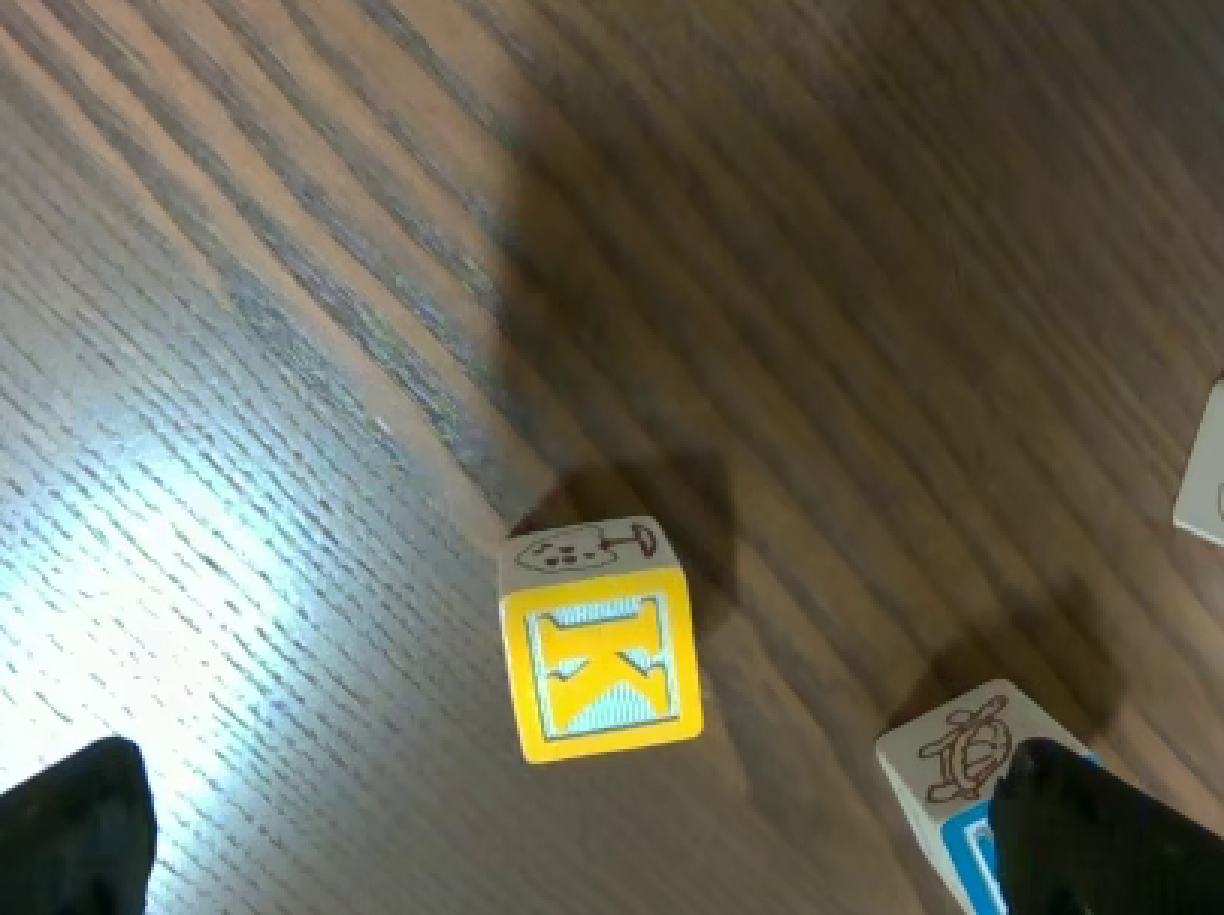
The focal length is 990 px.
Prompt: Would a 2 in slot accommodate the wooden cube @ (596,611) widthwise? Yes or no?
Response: Yes.

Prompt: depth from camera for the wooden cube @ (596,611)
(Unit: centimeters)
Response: The camera is 15.4 cm from the wooden cube @ (596,611).

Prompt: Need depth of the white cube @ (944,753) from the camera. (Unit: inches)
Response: Somewhere near 7.2 in.

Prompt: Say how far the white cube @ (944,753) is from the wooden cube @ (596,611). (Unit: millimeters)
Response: Around 79 mm, point to point.

